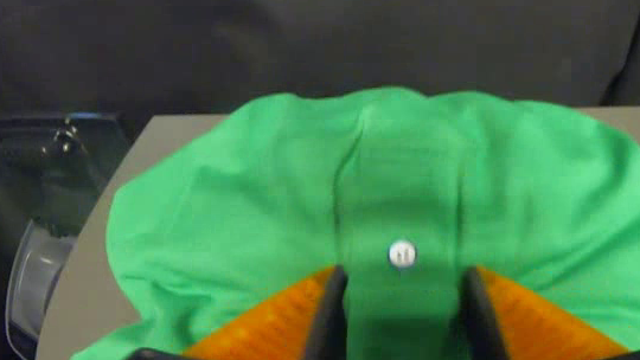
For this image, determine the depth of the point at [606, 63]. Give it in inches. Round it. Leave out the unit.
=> 26
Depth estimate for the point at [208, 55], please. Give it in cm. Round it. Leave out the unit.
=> 76
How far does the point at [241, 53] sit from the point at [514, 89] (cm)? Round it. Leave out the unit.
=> 60
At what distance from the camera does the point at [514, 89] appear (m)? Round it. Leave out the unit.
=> 0.76
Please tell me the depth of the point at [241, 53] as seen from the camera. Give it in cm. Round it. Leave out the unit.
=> 75
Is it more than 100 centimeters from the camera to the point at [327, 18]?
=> No.
